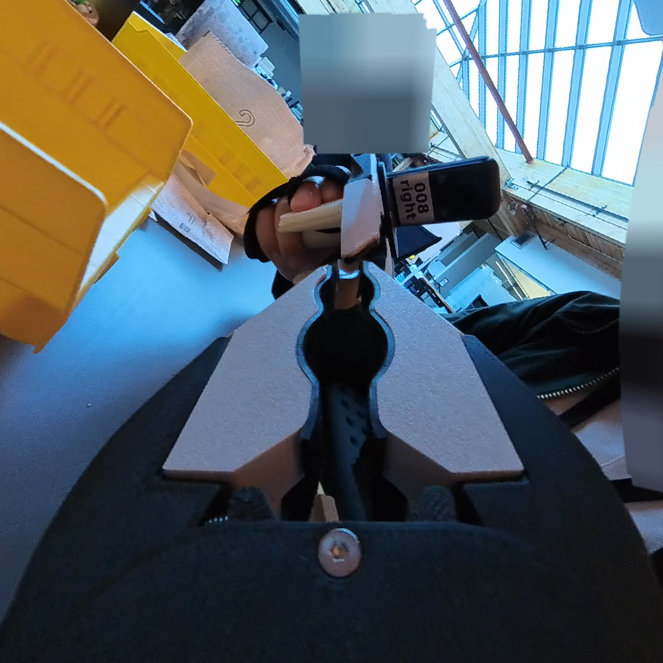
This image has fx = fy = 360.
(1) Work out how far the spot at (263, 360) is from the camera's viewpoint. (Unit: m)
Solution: Close to 0.090 m.
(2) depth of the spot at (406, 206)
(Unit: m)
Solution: 0.284 m from the camera.
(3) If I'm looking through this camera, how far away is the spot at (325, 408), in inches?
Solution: Estimated at 13.2 in.
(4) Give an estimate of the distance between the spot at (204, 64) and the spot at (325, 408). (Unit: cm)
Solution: Around 57.5 cm, point to point.
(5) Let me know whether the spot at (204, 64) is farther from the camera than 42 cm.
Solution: yes
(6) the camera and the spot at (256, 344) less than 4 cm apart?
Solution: no
